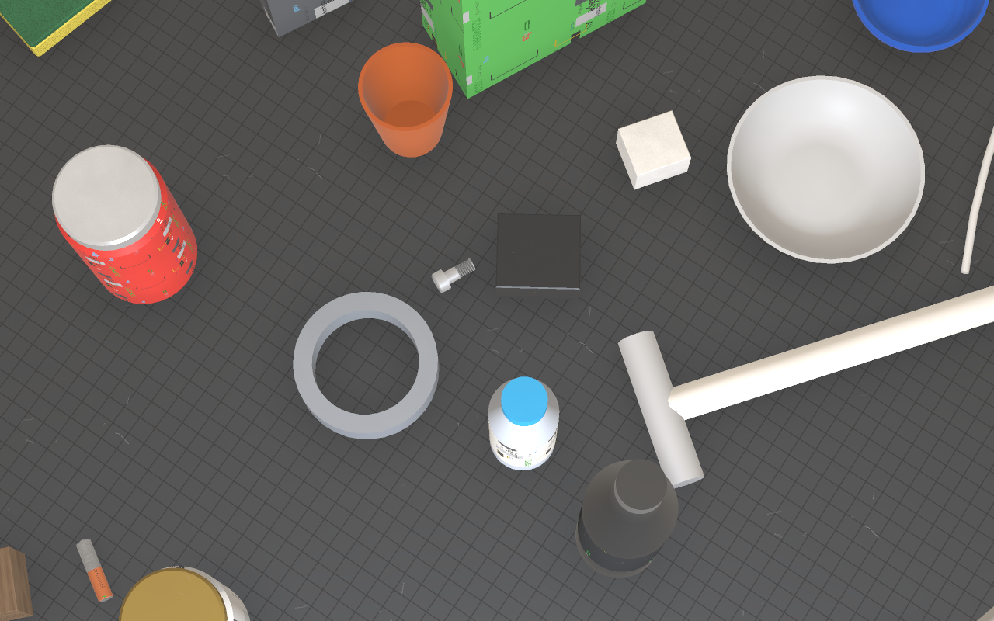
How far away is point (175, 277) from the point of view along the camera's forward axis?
1.304 metres

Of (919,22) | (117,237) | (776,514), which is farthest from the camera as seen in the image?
(919,22)

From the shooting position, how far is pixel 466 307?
1.331 m

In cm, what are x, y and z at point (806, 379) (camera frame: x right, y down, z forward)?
(22.0, 4.9, 130.1)

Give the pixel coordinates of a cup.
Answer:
(406, 96)

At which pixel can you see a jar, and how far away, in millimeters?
(124,223), 1194 millimeters

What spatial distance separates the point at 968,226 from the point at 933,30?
155 millimetres

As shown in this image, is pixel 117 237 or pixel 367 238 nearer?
pixel 117 237

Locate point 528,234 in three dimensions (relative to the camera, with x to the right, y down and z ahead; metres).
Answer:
(0.023, -0.055, 1.315)

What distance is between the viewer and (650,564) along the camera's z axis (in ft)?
4.215

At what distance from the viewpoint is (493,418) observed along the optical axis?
3.962 ft

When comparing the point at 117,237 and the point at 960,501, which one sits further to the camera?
the point at 960,501

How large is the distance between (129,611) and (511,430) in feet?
0.887

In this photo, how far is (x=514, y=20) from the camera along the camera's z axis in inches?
50.31

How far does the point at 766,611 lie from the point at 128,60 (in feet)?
2.038

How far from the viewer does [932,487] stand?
1.297 meters

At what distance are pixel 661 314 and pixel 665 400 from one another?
73 mm

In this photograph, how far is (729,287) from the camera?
1.334 metres

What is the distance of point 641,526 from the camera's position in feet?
3.667
